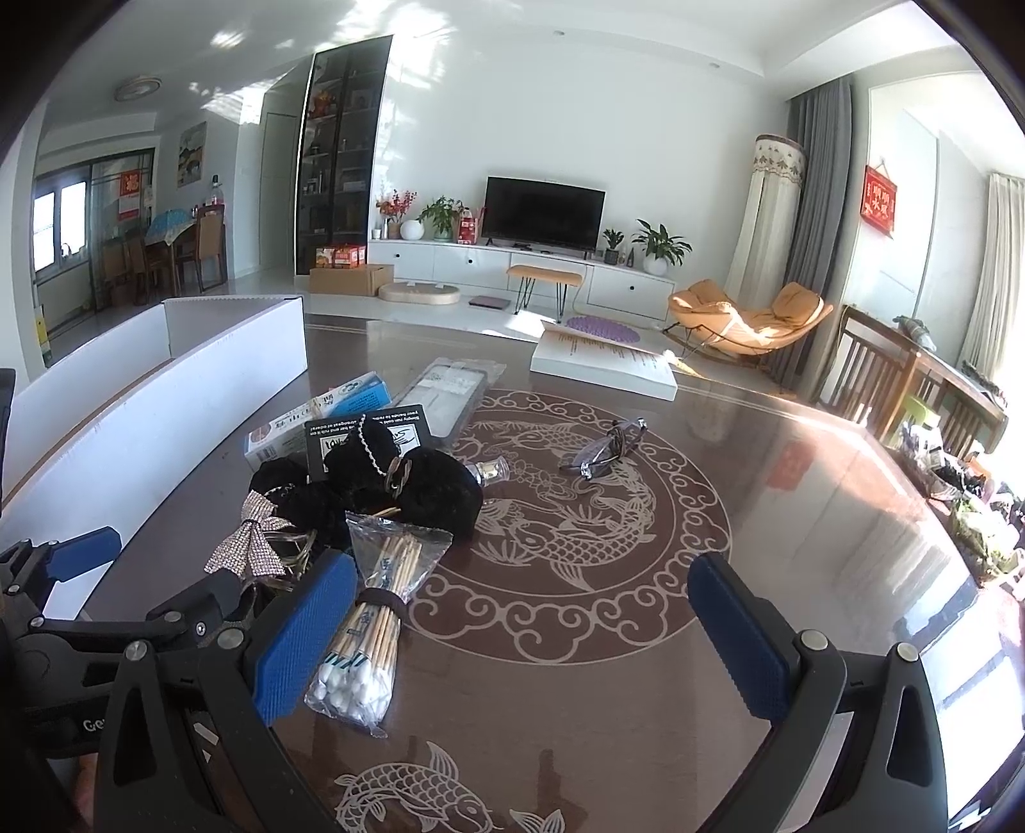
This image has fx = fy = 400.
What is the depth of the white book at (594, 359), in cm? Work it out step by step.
Physical span ~ 20.1 cm
Edge pixels: (537, 345), (675, 380)
Span in the image = sqrt((675 - 537)**2 + (380 - 345)**2) = 142 px
Depth = focal length * physical span / span in the image = 400 * 20.1 / 142 = 56.6 cm
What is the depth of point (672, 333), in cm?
237.5
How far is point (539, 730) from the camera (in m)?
0.163
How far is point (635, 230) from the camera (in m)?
2.555
